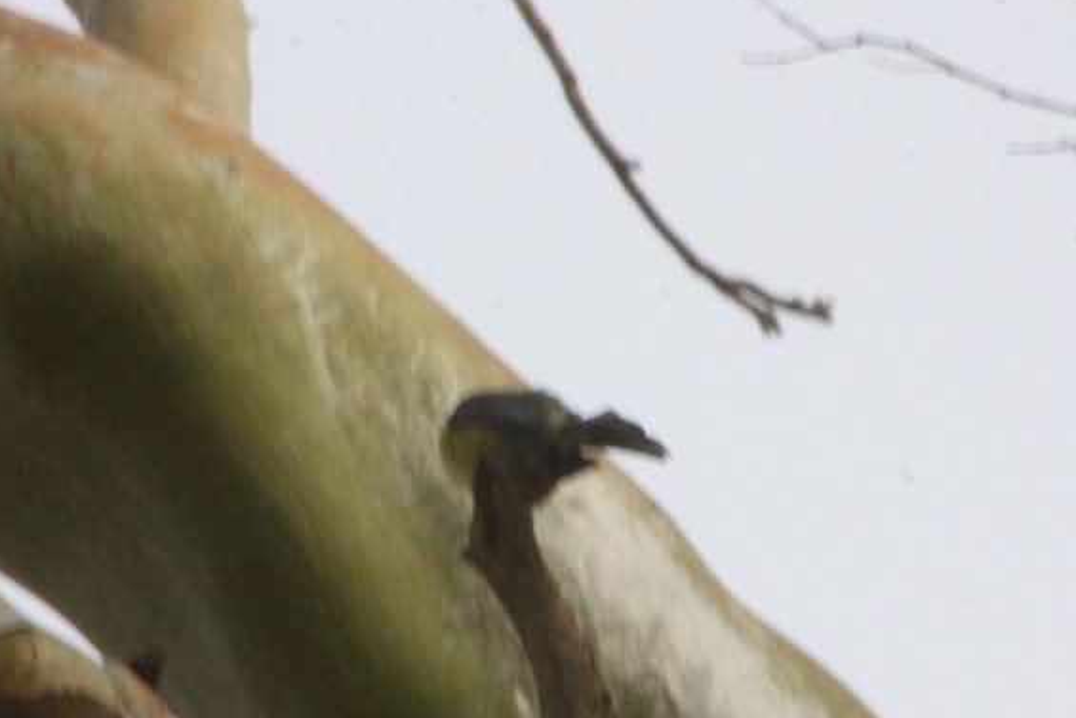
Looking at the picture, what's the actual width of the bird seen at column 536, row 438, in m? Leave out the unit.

0.04

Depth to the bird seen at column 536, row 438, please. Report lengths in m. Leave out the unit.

1.52

